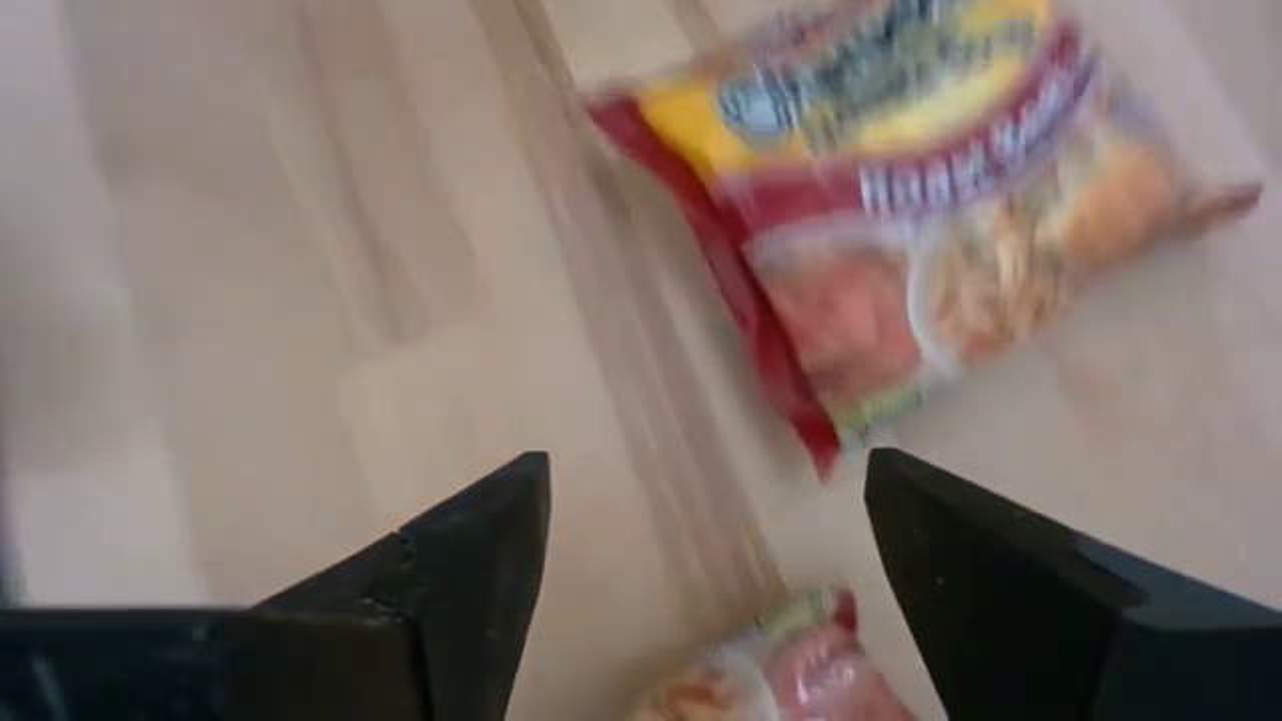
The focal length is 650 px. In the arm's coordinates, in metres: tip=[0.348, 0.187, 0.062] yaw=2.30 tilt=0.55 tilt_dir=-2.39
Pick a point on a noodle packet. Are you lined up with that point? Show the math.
Noodle packet: at (794, 671)
Where the gripper would land: (686, 480)
Offset right in the picture ≈ 0.023 m
Offset up in the picture ≈ -0.042 m
Picture right, in the arm's axes = (cos(yaw), sin(yaw)) = (cos(2.30), sin(2.30)) = (-0.666, 0.746)
Picture up, in the arm's axes = (-sin(yaw), cos(yaw)) = (-0.746, -0.666)
Move = offset right × picture right + offset up × picture up = 0.023 × (-0.666, 0.746) + (-0.042) × (-0.746, -0.666) = (0.016, 0.045) m
Target = tip + move = (0.348, 0.187) + (0.016, 0.045) = (0.364, 0.232) m
Distance to move = √(0.016² + 0.045²) = 0.048 m
Lined up (within 0.02 m)? 0.048 ≥ 0.02, so no
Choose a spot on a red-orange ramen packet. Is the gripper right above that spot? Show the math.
Red-orange ramen packet: at (910, 157)
Where the gripper would land: (686, 480)
Offset right in the picture ≈ 0.056 m
Offset up in the picture ≈ 0.081 m
Picture right, in the arm's axes = (cos(yaw), sin(yaw)) = (cos(2.30), sin(2.30)) = (-0.666, 0.746)
Picture up, in the arm's axes = (-sin(yaw), cos(yaw)) = (-0.746, -0.666)
Move = offset right × picture right + offset up × picture up = 0.056 × (-0.666, 0.746) + 0.081 × (-0.746, -0.666) = (-0.098, -0.012) m
Target = tip + move = (0.348, 0.187) + (-0.098, -0.012) = (0.250, 0.175) m
Distance to move = √((-0.098)² + (-0.012)²) = 0.099 m
Lined up (within 0.02 m)? 0.099 ≥ 0.02, so no
